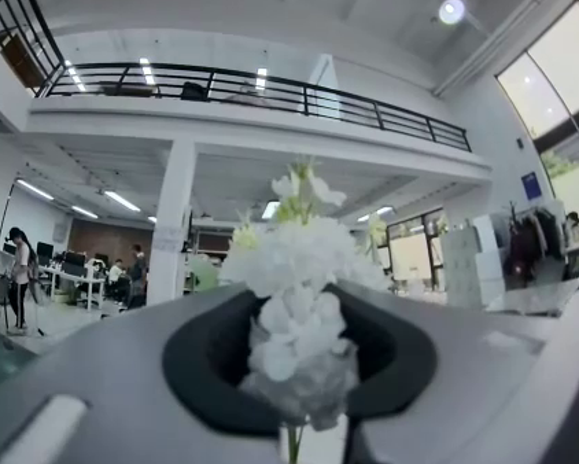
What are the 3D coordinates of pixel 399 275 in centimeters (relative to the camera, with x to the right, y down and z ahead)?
(342.2, 147.2, 620.1)

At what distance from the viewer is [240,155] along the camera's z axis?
2.136m

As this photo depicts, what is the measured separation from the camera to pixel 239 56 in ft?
13.681

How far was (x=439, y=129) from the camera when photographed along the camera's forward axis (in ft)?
10.500

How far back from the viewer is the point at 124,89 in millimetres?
1908

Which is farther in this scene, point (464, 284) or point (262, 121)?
point (464, 284)

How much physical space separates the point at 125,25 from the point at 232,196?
403.0 cm

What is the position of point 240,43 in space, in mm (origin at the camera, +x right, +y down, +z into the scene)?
(-1297, -4711, 3774)

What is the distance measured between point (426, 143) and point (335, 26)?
3.312 meters

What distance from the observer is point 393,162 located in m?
2.448

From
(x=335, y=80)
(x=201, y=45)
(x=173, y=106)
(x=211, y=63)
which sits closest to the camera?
(x=173, y=106)

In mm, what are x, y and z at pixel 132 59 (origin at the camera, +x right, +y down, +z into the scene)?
(-4489, -4451, 3576)

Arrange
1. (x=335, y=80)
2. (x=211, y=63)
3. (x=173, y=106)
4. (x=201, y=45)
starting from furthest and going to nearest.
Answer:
1. (x=211, y=63)
2. (x=201, y=45)
3. (x=335, y=80)
4. (x=173, y=106)

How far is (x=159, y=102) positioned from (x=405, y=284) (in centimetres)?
700.0

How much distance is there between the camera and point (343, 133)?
2216 millimetres

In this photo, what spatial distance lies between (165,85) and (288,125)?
6.068 feet

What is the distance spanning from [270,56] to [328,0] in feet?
6.967

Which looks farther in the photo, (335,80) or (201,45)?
(201,45)

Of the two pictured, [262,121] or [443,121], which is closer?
[262,121]

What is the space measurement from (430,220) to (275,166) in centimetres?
484.2

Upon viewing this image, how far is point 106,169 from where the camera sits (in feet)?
9.170

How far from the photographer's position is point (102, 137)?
5.383 ft

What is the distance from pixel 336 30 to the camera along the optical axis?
3014 mm
